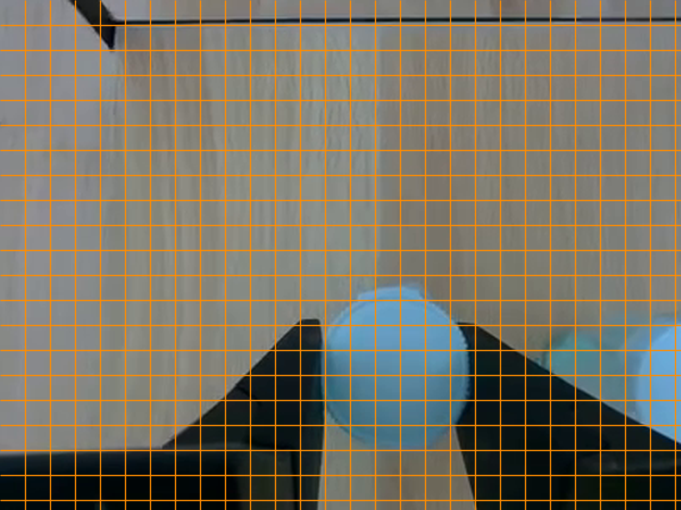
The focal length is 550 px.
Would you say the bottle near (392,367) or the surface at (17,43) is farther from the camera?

the surface at (17,43)

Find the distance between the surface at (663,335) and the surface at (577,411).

4.0 centimeters

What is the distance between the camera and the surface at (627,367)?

10.2 centimeters

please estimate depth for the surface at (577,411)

7.0 centimeters

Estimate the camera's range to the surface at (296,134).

17.1 centimeters

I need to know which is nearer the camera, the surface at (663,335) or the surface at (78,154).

the surface at (663,335)

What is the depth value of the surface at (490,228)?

16.4 centimeters

